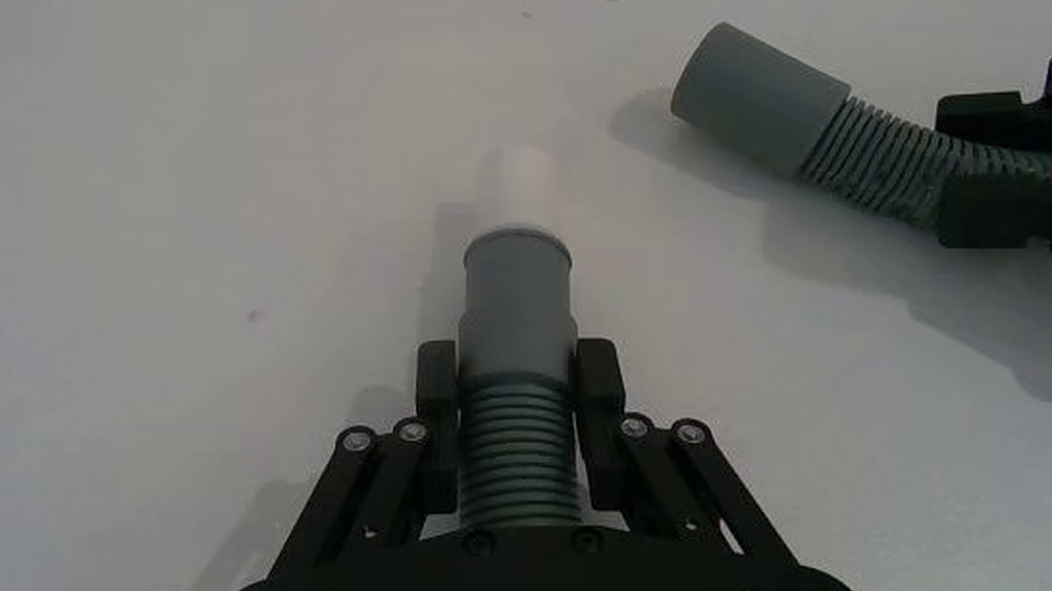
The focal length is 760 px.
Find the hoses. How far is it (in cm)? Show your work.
Location: (515, 462)
Opposite edges: (460, 378), (572, 375)
Span in the image = √((572 - 460)² + (378 - 375)²) = 112 px
True span ≈ 2.2 cm
Distance = focal length × true span / span in the image = 760 × 2.2 / 112 = 14.9 cm
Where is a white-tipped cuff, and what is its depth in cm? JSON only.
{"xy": [521, 185], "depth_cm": 17.4}
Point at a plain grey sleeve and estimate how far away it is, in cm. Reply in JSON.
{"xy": [760, 97], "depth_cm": 20.3}
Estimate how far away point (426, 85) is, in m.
0.24
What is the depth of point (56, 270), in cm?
18.7
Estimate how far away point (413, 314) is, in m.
0.19
